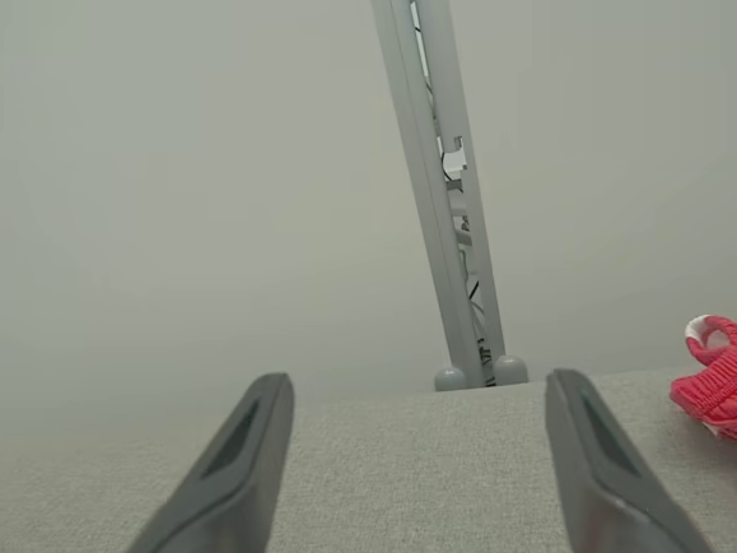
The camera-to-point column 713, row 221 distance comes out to 24.8 in.
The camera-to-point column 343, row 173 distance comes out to 27.1 in.
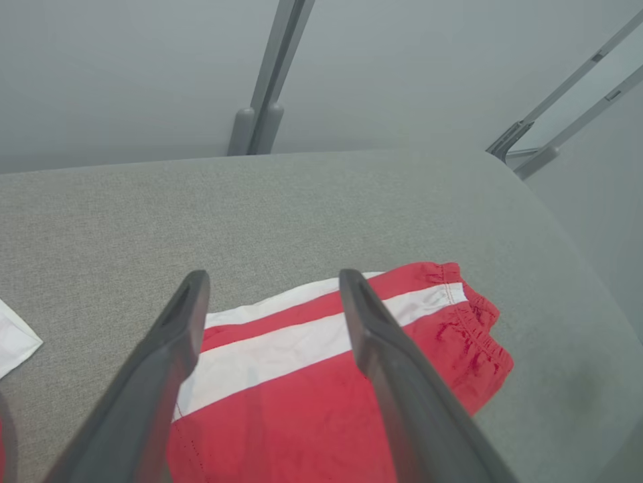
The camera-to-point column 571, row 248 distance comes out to 23.5 in.
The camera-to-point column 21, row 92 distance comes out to 16.6 in.
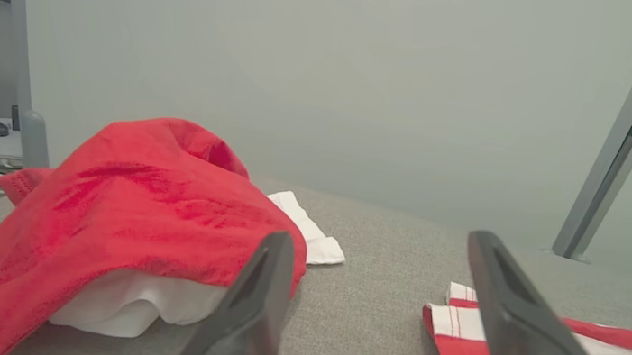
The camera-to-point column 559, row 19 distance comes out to 24.0 in.
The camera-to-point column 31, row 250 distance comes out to 9.0 in.
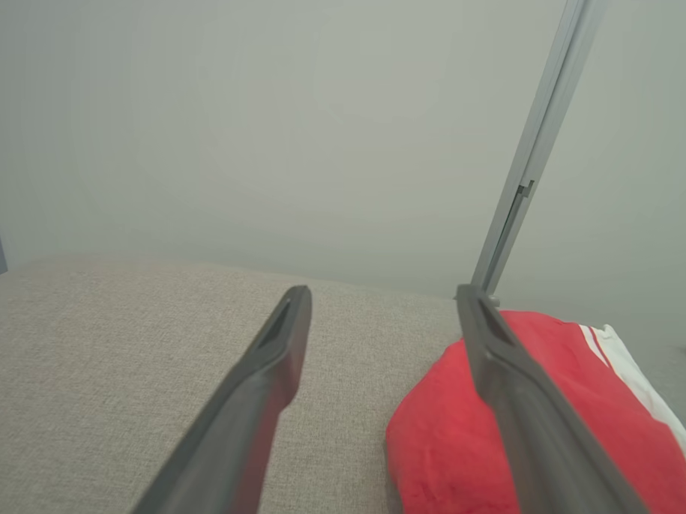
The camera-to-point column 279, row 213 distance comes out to 28.5 in.
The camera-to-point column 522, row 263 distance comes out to 29.9 in.
